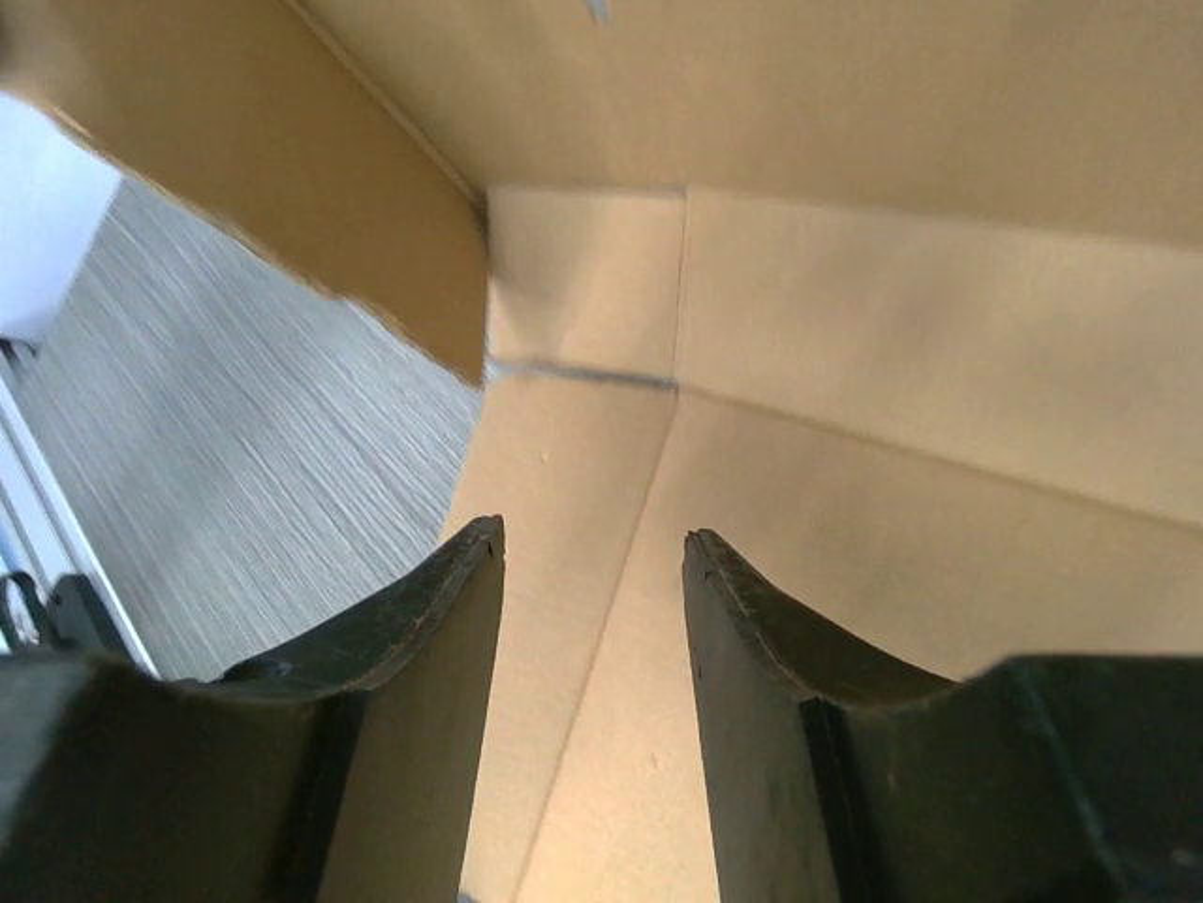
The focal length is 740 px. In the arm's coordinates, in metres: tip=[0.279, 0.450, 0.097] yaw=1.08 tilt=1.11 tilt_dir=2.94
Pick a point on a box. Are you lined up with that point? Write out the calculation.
Box: pixel (846, 273)
Spot straight below the gripper: (725, 549)
Gap right in the picture ≈ 0.041 m
Gap up in the picture ≈ 0.070 m
Picture right, in the arm's axes = (cos(yaw), sin(yaw)) = (cos(1.08), sin(1.08)) = (0.471, 0.882)
Picture up, in the arm's axes = (-sin(yaw), cos(yaw)) = (-0.882, 0.471)
Move = gap right × picture right + gap up × picture up = 0.041 × (0.471, 0.882) + 0.070 × (-0.882, 0.471) = (-0.042, 0.069) m
Target = tip + move = (0.279, 0.450) + (-0.042, 0.069) = (0.237, 0.519) m
Distance to move = √((-0.042)² + 0.069²) = 0.081 m
Lined up (within 0.02 m)? 0.081 ≥ 0.02, so no
